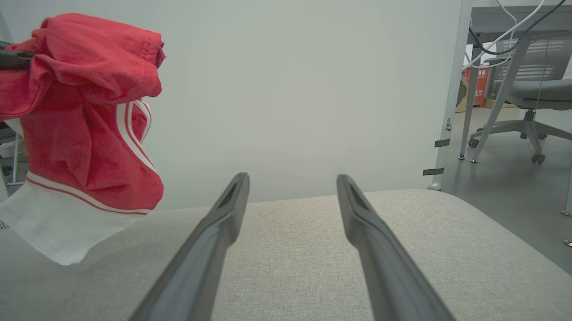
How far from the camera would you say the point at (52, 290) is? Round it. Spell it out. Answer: Twenty-eight centimetres
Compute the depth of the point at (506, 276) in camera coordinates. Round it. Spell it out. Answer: Twenty-five centimetres
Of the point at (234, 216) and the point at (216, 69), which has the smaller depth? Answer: The point at (234, 216)
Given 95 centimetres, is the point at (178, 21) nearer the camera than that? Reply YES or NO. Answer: YES
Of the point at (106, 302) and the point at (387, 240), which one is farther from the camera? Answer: The point at (106, 302)
